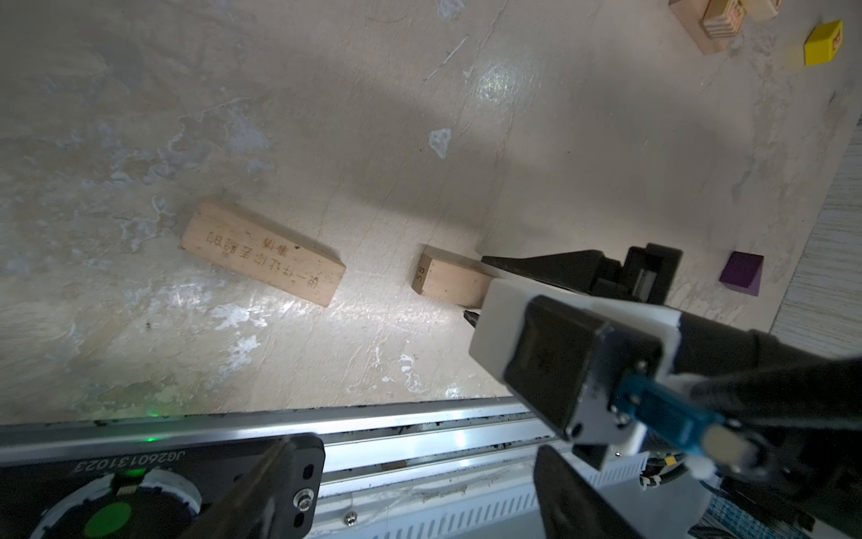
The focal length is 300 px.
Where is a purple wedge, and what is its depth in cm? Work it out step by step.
Pixel: (741, 280)
Endpoints: (738, 291), (744, 253)
Apparent size = sqrt((744 - 738)**2 + (291 - 253)**2) = 38 px
Real size ~ 4.8 cm
Distance from the camera = focal length * real size / apparent size = 300 * 4.8 / 38 = 37.9 cm
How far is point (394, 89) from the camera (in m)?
0.174
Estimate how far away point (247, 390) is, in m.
0.178
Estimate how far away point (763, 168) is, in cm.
38.5
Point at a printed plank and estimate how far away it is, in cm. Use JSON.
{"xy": [261, 258], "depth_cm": 15.2}
